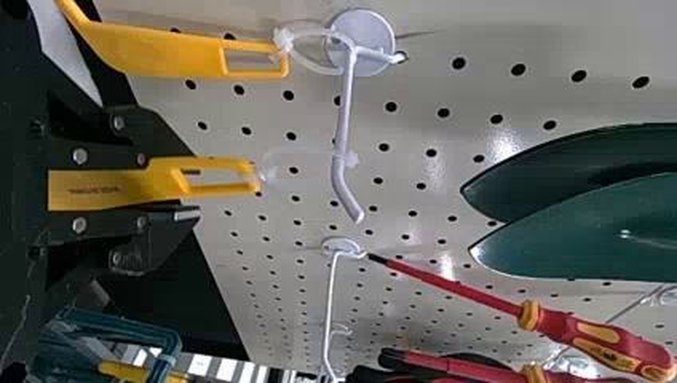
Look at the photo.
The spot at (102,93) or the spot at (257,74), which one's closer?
the spot at (257,74)
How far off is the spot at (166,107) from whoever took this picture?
roughly 21.4 centimetres
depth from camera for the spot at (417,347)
roughly 44.3 centimetres
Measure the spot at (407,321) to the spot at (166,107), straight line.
roughly 32.4 centimetres
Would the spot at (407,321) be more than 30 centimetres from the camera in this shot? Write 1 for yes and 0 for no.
1
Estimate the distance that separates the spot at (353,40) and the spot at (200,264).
roughly 34.6 centimetres
